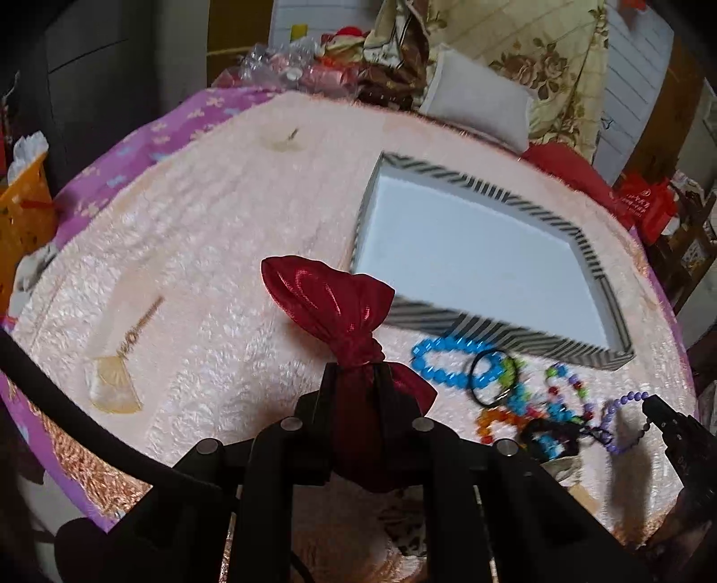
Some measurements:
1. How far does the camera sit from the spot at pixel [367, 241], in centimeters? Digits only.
25.2
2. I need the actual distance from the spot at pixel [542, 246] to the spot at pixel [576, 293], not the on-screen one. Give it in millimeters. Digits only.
81
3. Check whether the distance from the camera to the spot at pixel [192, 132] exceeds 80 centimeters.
no
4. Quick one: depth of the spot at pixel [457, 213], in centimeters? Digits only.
31.2
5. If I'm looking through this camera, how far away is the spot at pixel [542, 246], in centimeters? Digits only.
31.6
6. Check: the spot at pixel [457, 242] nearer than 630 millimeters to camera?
yes
